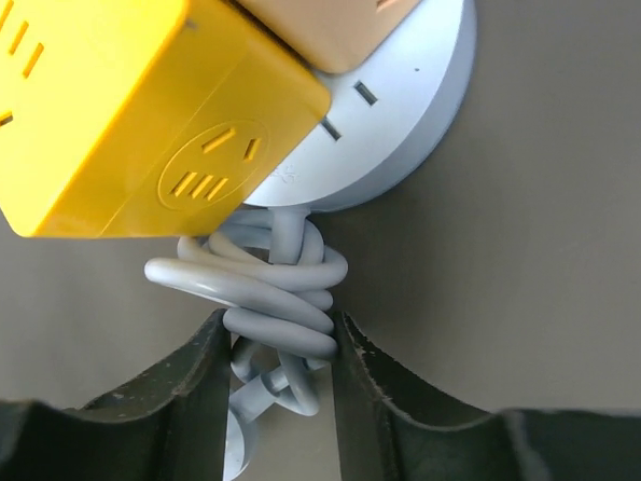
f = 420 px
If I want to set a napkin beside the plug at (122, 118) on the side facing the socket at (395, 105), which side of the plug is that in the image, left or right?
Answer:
Right
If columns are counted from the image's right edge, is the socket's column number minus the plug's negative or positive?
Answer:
Negative
